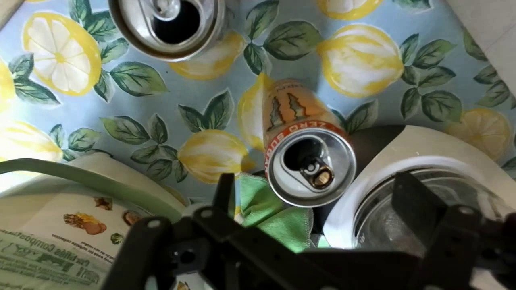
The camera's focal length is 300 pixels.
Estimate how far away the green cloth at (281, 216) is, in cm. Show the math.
Real size ≈ 9.2 cm
Edge pixels: (240, 195), (310, 231)
Size in the image = √((310 − 240)² + (231 − 195)²) = 79 px
Depth = focal length × real size / size in the image = 300 × 9.2 / 79 = 34.9 cm
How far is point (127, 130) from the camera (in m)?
0.333
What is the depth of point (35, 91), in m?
0.312
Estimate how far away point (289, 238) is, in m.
0.328
